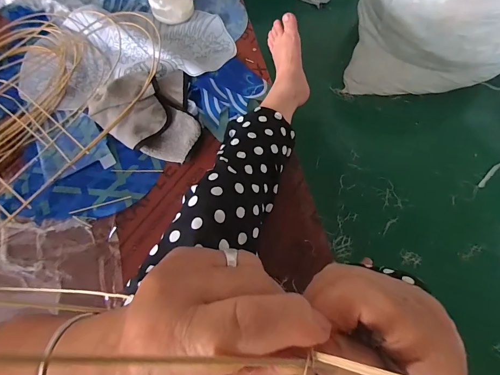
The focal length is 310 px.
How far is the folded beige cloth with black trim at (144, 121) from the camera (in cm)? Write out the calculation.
Endpoints: (90, 117), (195, 117)
True size ≈ 23.4 cm
Apparent size = 195 − 90 = 105 px
Distance = focal length × true size / apparent size = 310 × 23.4 / 105 = 69.1 cm
